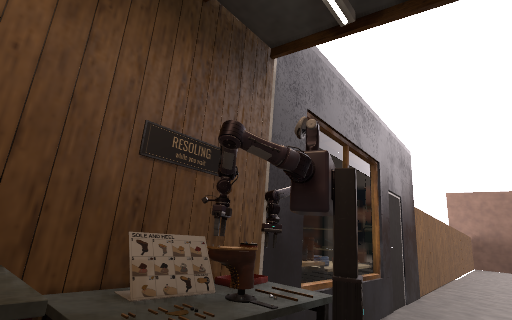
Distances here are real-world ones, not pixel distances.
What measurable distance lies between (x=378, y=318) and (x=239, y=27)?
14.008 ft

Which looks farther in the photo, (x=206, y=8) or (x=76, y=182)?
(x=206, y=8)

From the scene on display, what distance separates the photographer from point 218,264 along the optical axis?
182.6cm

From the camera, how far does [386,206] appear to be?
4932 mm

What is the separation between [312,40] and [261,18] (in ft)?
1.454

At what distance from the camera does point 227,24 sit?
7.052 ft

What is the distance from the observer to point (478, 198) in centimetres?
1868.6

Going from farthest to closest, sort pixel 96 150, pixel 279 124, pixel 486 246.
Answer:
pixel 486 246, pixel 279 124, pixel 96 150

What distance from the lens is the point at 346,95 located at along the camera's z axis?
403.7cm

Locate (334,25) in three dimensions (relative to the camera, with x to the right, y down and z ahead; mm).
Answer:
(602, -1032, 2141)

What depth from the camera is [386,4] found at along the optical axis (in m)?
1.870

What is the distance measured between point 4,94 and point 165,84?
29.51 inches

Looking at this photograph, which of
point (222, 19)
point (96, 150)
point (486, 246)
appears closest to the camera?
point (96, 150)

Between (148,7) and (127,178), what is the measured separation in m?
1.009

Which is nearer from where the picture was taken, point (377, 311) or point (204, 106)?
point (204, 106)

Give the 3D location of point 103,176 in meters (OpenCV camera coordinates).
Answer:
(-0.734, 0.079, 1.344)

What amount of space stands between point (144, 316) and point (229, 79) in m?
1.628

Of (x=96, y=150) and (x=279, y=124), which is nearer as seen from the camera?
(x=96, y=150)

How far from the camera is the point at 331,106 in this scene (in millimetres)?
3592

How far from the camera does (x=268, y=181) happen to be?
2411 mm

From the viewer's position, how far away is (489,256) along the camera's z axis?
1762.5cm

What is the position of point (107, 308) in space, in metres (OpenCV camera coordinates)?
(-0.534, 0.534, 1.004)

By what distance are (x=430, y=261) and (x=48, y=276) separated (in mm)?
8630
